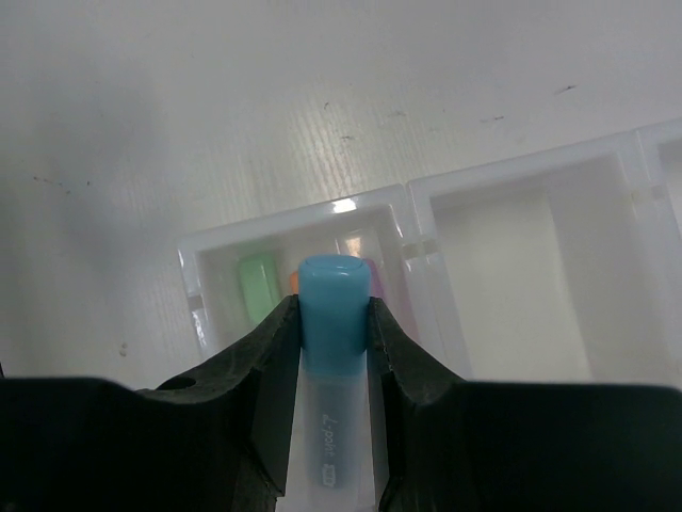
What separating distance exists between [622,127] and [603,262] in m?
0.11

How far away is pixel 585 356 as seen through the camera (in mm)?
285

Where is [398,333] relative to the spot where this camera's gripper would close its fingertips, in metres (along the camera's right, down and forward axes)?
(0.018, 0.001, -0.043)

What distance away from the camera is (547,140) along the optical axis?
0.954 feet

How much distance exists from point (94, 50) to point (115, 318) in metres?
0.19

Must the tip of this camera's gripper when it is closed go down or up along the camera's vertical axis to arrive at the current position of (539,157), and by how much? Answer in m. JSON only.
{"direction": "up", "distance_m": 0.068}

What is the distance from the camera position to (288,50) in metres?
0.29

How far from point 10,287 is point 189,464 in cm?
31.0

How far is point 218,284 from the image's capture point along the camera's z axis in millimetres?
225

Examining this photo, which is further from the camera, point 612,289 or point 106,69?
point 106,69

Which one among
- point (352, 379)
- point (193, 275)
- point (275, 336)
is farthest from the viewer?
point (193, 275)

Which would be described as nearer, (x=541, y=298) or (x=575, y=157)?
(x=575, y=157)

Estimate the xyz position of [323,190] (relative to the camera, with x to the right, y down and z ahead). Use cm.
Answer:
(-1.9, -4.3, 28.7)

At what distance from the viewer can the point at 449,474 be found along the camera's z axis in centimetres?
3.8

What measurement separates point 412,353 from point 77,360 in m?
0.28

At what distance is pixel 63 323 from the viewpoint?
0.28m

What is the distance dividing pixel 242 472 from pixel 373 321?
0.185ft

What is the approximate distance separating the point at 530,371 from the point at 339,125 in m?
0.21

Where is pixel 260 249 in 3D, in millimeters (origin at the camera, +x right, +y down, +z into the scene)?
(-48, -2, 224)

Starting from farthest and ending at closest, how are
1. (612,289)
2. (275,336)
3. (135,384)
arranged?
1. (135,384)
2. (612,289)
3. (275,336)

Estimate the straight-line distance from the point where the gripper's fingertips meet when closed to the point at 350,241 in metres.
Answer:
0.13

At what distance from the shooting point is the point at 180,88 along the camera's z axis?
0.29 m

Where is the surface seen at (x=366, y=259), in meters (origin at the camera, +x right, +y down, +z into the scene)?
(0.010, 0.004, 0.270)

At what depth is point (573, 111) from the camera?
292 millimetres

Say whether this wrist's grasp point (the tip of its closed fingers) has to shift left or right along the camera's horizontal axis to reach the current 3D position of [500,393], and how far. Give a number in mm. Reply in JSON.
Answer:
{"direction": "right", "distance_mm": 18}

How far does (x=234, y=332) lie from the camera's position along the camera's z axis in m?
0.26

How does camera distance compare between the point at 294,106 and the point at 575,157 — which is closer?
the point at 575,157
